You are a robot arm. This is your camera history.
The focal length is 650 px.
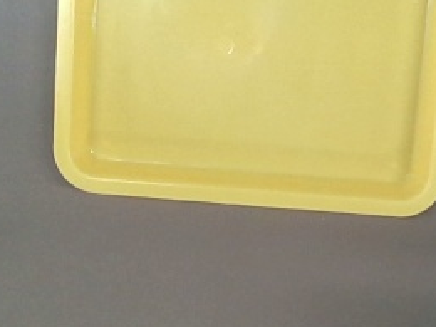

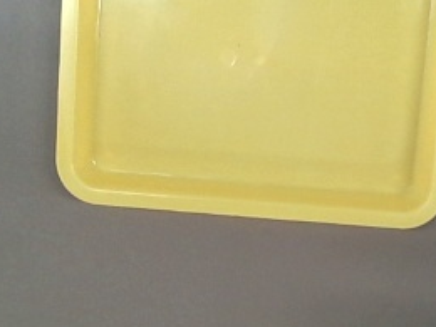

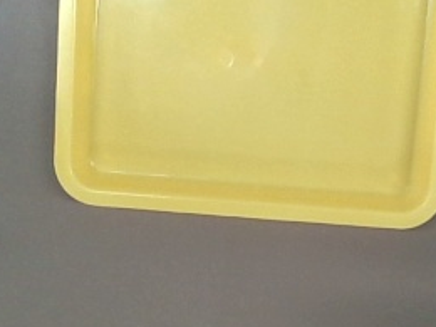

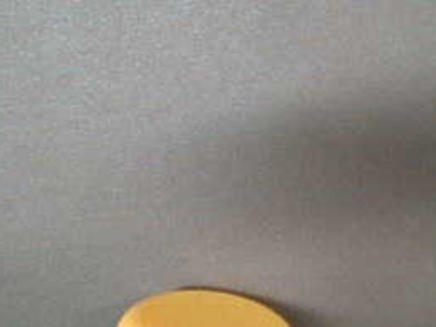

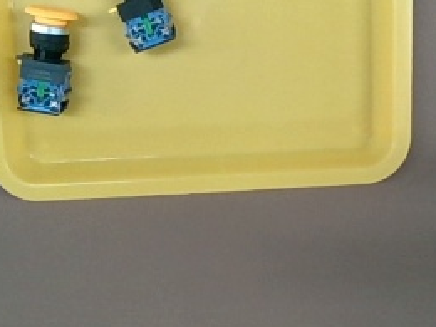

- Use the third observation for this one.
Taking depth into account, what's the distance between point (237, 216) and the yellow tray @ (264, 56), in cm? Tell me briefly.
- Straight-line distance, point (237, 216) to the yellow tray @ (264, 56): 14.4 centimetres.
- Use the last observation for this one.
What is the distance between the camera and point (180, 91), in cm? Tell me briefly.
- From the lens, point (180, 91) is about 53.0 centimetres away.
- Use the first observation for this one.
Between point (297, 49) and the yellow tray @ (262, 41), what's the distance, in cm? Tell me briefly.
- The 3D distance between point (297, 49) and the yellow tray @ (262, 41) comes to 3.1 centimetres.
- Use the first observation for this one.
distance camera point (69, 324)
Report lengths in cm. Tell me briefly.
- Seen from the camera, point (69, 324) lies at a depth of 61.1 centimetres.
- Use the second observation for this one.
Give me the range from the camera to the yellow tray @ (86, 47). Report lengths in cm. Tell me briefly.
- The camera sees the yellow tray @ (86, 47) at a depth of 55.8 centimetres.
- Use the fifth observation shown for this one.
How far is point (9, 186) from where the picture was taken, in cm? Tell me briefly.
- From where the picture was taken, point (9, 186) is about 51.8 centimetres away.
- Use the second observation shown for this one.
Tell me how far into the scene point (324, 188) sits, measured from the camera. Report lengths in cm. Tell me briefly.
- The z-distance from the camera to point (324, 188) is 57.5 centimetres.
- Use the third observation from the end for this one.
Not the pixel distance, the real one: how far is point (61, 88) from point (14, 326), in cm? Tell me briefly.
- Measured in 3D, the distance from point (61, 88) to point (14, 326) is 22.9 centimetres.
